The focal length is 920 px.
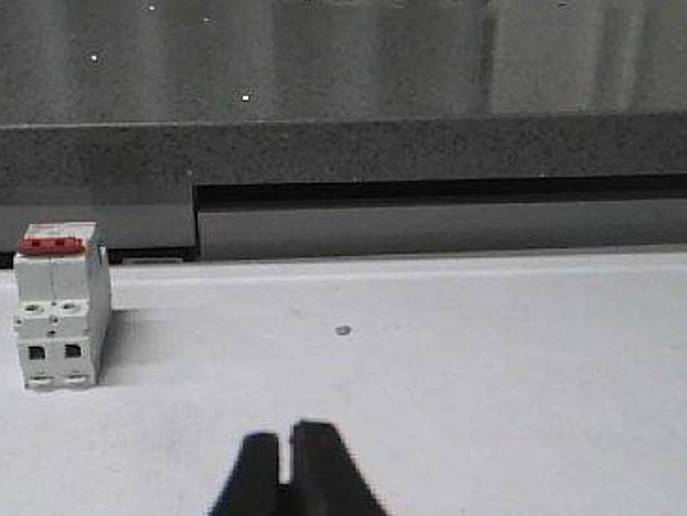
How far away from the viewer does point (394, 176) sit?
561mm

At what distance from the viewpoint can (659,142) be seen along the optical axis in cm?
56.8

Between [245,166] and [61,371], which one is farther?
[245,166]

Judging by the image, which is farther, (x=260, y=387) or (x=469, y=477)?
(x=260, y=387)

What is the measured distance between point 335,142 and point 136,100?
0.132 metres

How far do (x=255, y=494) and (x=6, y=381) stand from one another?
0.411 metres

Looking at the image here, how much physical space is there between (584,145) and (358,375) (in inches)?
8.05

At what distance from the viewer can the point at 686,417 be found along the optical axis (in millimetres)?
454

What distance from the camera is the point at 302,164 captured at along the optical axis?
0.553m

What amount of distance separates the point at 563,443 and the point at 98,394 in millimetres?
225

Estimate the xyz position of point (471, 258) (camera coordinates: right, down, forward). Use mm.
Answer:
(82, 1, 603)

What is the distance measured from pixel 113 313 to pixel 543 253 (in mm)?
277

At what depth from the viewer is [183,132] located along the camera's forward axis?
1.760 ft

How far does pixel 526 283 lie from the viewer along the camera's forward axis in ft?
1.886

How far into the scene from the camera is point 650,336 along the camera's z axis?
52.3cm

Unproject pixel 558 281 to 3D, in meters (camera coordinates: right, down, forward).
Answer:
(0.131, 0.014, 0.578)

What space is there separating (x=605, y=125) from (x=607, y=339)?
130 millimetres

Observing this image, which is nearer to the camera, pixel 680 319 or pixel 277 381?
pixel 277 381

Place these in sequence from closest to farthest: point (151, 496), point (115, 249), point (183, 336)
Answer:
1. point (151, 496)
2. point (183, 336)
3. point (115, 249)

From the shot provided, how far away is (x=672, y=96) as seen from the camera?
1.928 ft

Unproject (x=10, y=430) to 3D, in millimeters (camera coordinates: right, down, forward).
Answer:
(-158, 82, 432)

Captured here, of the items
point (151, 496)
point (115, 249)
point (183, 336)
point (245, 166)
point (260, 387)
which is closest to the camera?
point (151, 496)

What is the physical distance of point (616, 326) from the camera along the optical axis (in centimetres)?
53.0
